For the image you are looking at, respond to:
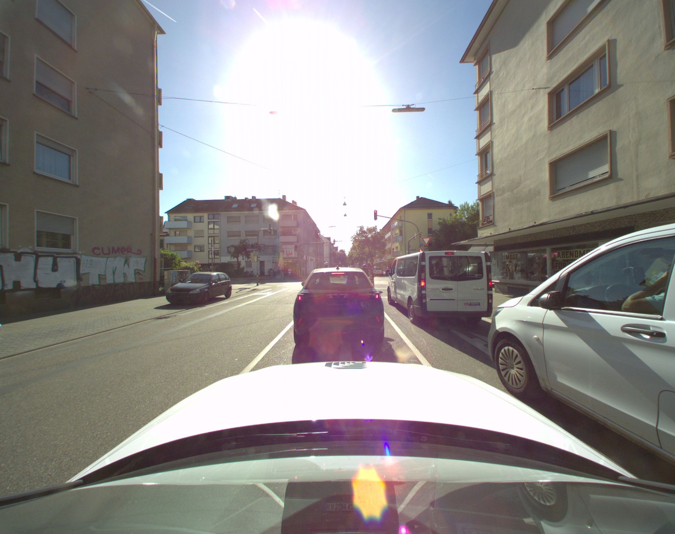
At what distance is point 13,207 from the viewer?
834cm

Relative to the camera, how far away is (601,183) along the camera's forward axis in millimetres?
8064

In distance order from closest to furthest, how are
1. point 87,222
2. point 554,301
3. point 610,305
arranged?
point 610,305 < point 554,301 < point 87,222

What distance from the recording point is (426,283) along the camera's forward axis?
6.31 metres

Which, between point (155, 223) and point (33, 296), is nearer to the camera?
point (33, 296)

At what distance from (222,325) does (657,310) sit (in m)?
7.82

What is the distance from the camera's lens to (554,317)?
2.45 meters

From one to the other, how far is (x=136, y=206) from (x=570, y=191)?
19.6 meters

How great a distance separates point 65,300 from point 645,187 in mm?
19643

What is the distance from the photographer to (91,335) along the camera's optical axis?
6.40 m

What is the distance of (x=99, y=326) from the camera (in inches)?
281

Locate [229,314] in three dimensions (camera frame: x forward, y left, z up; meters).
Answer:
(8.84, 3.96, -1.68)

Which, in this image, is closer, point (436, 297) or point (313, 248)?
point (436, 297)

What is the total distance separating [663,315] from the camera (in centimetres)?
166

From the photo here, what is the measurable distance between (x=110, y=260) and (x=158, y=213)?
4.17m

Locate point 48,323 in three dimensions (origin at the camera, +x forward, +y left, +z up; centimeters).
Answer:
(751, 874, -169)

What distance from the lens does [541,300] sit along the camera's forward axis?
7.97 ft

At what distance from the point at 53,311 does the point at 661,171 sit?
64.8ft

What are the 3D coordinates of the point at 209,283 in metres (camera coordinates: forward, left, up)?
(12.43, 6.51, -0.85)

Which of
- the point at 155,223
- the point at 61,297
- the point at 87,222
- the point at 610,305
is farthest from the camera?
the point at 155,223

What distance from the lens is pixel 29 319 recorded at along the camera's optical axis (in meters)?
7.96

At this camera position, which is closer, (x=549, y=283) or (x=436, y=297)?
(x=549, y=283)

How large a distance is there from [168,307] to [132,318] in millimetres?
2254
